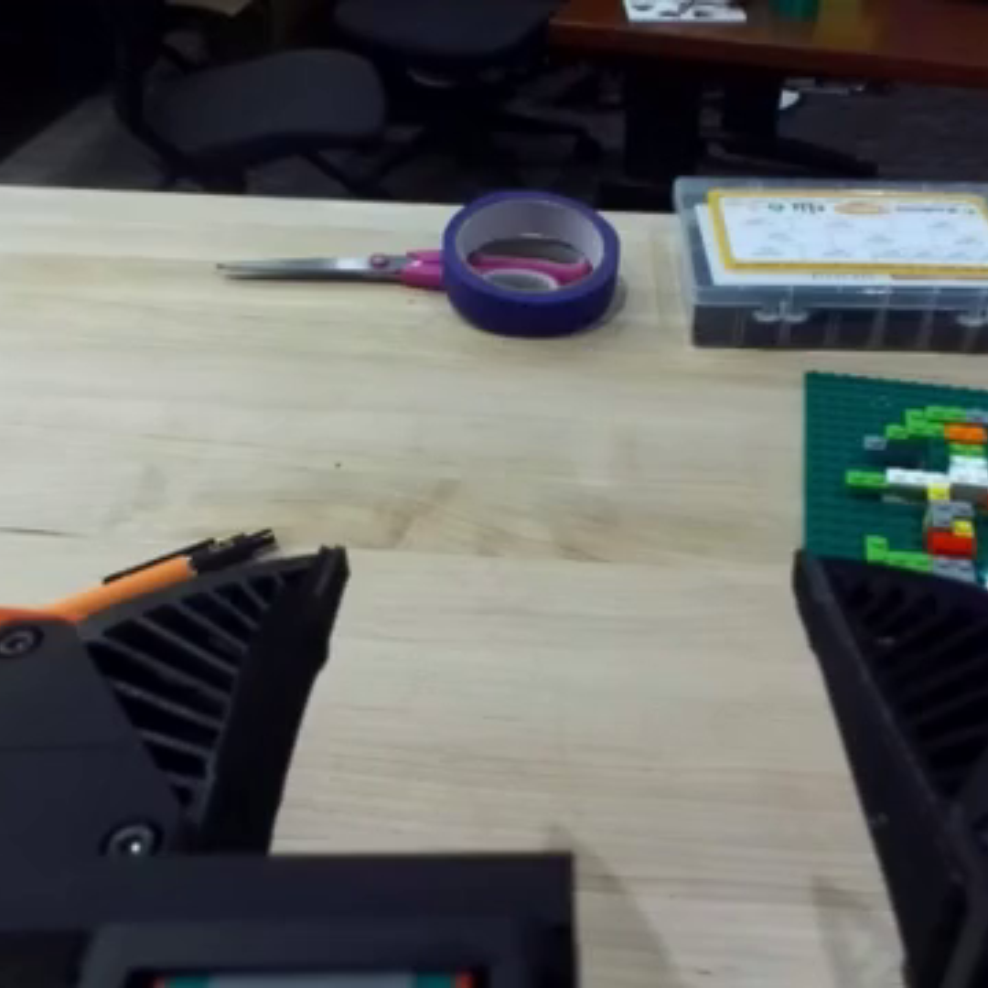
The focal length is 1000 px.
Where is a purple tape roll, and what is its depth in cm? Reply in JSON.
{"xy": [509, 311], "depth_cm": 51.5}
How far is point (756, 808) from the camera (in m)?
0.32
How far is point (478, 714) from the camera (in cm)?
34.5
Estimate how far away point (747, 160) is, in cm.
247.4
